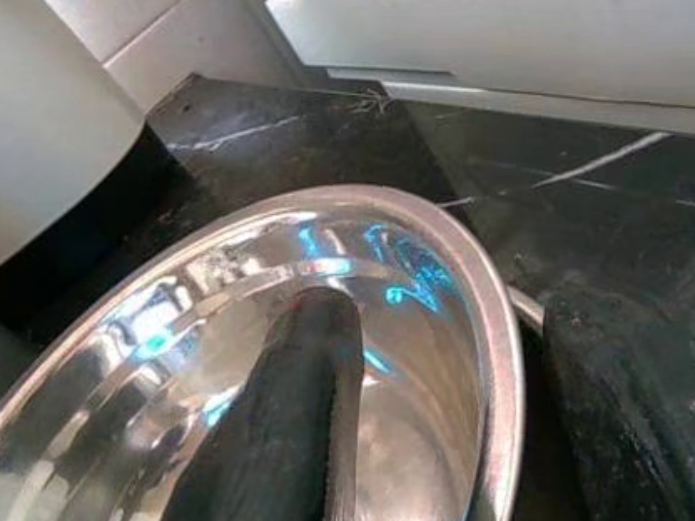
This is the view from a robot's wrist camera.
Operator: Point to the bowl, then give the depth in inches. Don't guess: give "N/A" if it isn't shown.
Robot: (x=149, y=416), 7 inches
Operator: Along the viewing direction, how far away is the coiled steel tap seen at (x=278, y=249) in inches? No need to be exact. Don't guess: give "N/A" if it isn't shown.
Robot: N/A
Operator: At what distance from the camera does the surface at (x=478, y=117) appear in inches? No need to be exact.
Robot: 10
